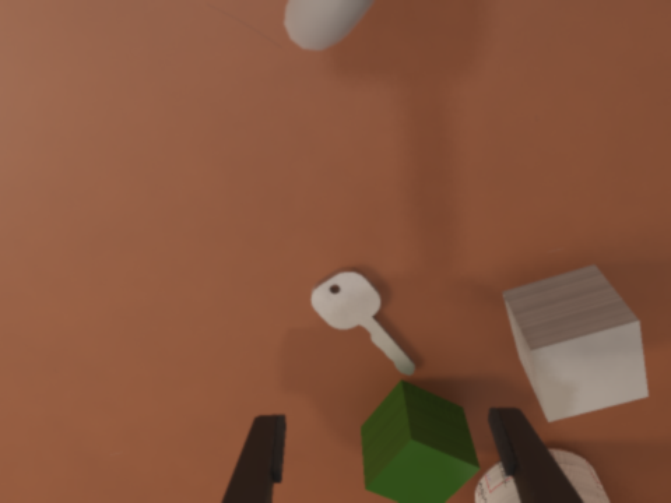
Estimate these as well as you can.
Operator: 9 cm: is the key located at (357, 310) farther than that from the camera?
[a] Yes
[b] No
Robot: a
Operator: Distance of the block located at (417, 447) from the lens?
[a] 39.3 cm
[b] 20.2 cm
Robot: b
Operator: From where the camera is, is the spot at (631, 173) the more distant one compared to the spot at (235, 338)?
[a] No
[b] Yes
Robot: a
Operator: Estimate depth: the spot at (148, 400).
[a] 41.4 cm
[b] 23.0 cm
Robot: b
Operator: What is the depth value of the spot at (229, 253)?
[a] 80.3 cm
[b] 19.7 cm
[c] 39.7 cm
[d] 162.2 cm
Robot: b
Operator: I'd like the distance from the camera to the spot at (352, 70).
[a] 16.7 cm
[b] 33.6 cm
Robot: a
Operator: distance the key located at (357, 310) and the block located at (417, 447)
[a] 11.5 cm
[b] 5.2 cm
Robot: b
